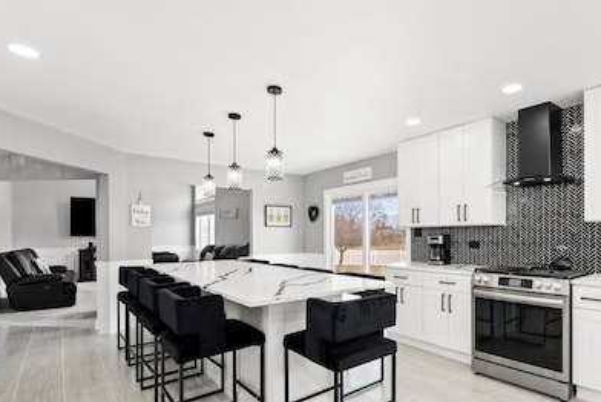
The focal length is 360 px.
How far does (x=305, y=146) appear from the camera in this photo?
16.4 feet

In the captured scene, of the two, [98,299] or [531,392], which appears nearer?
[531,392]

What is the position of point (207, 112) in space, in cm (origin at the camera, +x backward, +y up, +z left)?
(-386, 83, 86)

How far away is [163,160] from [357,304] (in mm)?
4811

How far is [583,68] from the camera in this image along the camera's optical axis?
252 cm

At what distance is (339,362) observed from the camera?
71.2 inches

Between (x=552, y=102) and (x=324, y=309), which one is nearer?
(x=324, y=309)

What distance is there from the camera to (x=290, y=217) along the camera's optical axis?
707 centimetres

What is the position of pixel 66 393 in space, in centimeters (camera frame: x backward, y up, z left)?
(-305, -157, 184)

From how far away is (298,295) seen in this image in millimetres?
2103

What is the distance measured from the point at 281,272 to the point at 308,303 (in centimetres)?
126

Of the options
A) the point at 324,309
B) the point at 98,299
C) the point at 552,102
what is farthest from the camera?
the point at 98,299

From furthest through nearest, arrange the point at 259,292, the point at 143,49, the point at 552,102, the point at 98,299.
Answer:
1. the point at 98,299
2. the point at 552,102
3. the point at 143,49
4. the point at 259,292

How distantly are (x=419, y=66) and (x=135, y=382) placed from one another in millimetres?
3466

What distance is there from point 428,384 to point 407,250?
2.16m

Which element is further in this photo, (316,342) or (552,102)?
(552,102)

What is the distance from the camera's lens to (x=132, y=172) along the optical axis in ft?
18.8

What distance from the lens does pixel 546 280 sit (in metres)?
2.62

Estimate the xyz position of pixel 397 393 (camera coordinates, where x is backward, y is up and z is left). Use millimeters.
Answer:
(-2682, -1557, -796)

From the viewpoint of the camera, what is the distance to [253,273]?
10.4 feet

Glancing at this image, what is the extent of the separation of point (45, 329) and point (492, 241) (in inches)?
234

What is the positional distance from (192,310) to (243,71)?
1.76m

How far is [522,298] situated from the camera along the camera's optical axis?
273cm
